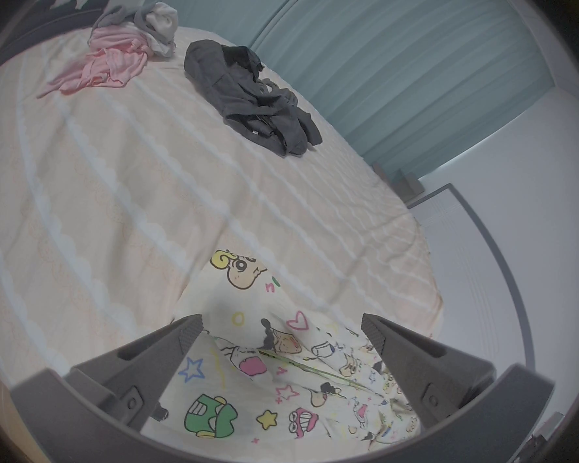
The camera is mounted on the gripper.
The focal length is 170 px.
pixel <172, 231> depth	0.15 m
est. distance pixel <386, 149> to pixel <324, 329>	1.57 m
which farther pixel <386, 149> or pixel <411, 309>	Pixel <386, 149>
distance pixel <245, 173> to pixel <172, 231>	0.15 m
